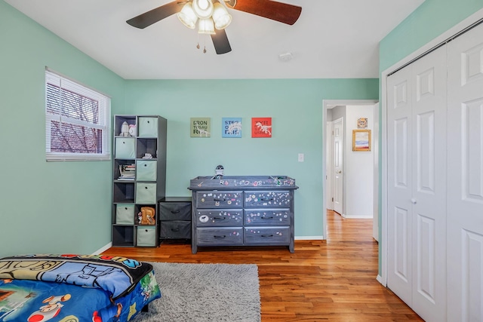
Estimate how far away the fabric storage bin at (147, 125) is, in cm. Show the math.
Opposite edges: (147, 116), (147, 137)
Actual span ≈ 29.2 cm
Span in the image = 137 - 116 = 21 px
Focal length ≈ 210 px
Distance from the camera = focal length * actual span / span in the image = 210 * 29.2 / 21 = 292.0 cm
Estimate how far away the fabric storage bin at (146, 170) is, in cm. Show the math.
Opposite edges: (135, 170), (157, 170)
Actual span ≈ 29.7 cm
Span in the image = 157 - 135 = 22 px
Distance from the camera = focal length * actual span / span in the image = 210 * 29.7 / 22 = 283.5 cm
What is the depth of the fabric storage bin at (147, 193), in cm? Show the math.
Opposite edges: (146, 182), (146, 203)
Actual span ≈ 29.5 cm
Span in the image = 203 - 182 = 21 px
Distance from the camera = focal length * actual span / span in the image = 210 * 29.5 / 21 = 295.0 cm
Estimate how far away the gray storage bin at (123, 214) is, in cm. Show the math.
Opposite edges: (125, 203), (125, 224)
Actual span ≈ 29.2 cm
Span in the image = 224 - 203 = 21 px
Distance from the camera = focal length * actual span / span in the image = 210 * 29.2 / 21 = 292.0 cm
